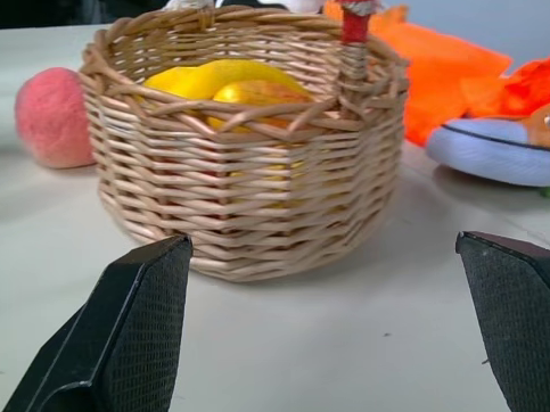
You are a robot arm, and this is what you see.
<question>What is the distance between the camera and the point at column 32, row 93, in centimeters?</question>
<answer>About 30.5 cm</answer>
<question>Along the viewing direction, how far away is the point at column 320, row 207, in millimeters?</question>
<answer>About 229 mm</answer>
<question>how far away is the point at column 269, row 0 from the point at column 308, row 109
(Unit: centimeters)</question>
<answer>About 39.6 cm</answer>
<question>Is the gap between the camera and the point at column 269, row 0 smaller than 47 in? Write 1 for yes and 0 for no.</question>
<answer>1</answer>
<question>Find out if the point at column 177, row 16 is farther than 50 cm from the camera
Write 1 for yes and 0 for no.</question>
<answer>0</answer>
